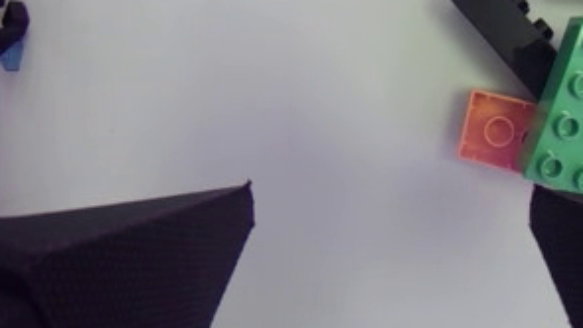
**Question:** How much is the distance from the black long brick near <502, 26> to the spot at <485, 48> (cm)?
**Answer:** 3.4 centimeters

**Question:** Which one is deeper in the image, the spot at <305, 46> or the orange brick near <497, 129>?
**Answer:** the spot at <305, 46>

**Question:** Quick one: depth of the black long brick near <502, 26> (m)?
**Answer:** 0.156 meters

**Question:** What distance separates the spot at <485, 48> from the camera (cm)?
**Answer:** 18.9 centimeters

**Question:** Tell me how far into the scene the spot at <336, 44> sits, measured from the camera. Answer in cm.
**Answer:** 23.0 centimeters

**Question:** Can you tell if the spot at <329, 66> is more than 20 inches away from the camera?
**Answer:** no

